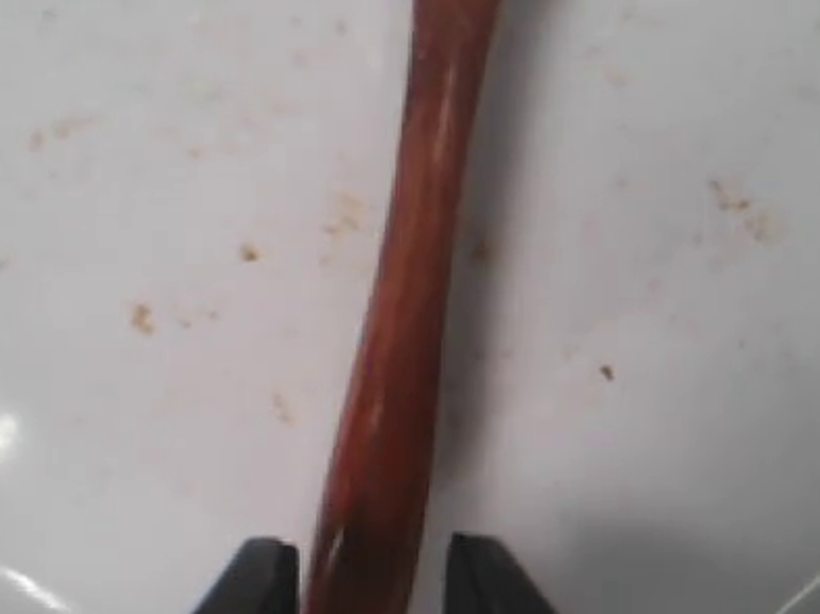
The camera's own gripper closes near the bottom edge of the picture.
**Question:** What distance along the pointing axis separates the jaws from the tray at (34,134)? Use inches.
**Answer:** 0.7 in.

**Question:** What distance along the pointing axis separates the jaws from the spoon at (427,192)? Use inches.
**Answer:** 0.7 in.

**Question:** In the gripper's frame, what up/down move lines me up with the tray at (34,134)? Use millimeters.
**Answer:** Up by 53 mm.

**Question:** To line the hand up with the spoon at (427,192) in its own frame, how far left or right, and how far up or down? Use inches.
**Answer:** Right by 0.2 in and up by 1.8 in.

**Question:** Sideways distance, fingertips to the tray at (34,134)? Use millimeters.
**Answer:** Left by 39 mm.

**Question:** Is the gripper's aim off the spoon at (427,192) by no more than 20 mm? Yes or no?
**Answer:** No.

